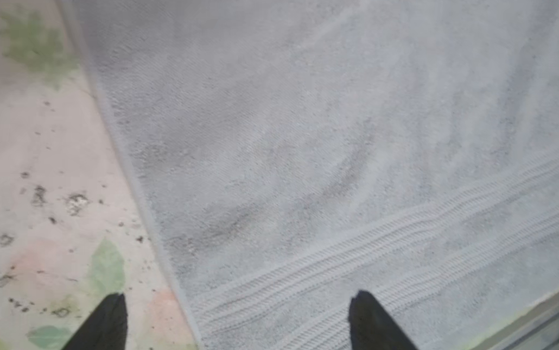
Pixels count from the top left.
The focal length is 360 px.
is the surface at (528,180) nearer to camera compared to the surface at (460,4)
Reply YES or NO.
NO
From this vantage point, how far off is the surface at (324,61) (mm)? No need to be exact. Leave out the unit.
188
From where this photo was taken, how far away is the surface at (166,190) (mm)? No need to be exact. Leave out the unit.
182
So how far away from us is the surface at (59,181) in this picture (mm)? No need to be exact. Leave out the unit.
160
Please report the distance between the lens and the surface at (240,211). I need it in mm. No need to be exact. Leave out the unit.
203
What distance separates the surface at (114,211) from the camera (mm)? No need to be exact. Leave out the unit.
176
